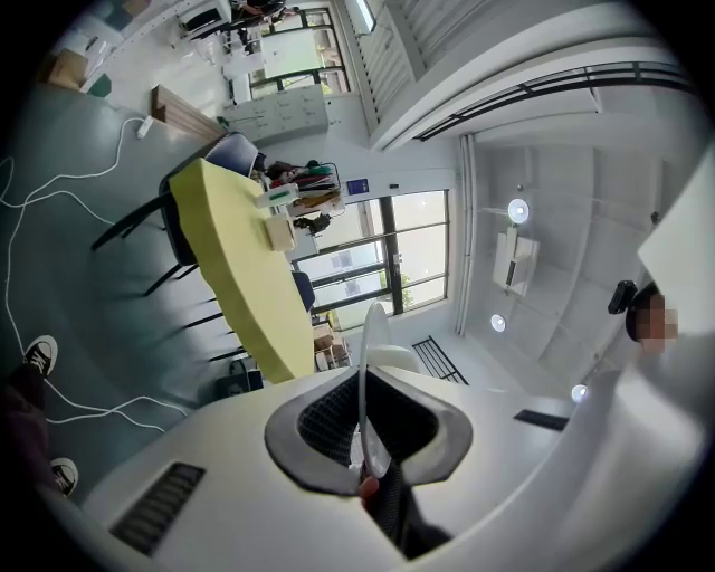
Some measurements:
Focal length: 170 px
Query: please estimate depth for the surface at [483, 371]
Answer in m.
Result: Seen from the camera, the surface at [483, 371] lies at a depth of 4.188 metres.
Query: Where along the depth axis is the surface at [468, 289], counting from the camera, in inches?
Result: The estimated depth of the surface at [468, 289] from the camera is 184.4 inches.
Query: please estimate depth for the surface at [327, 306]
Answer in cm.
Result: The surface at [327, 306] sits 456.5 centimetres from the camera.
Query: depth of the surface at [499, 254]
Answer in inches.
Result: In camera coordinates, the surface at [499, 254] has a depth of 144.2 inches.
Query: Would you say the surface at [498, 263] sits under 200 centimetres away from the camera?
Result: no
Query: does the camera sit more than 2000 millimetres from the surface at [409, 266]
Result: yes
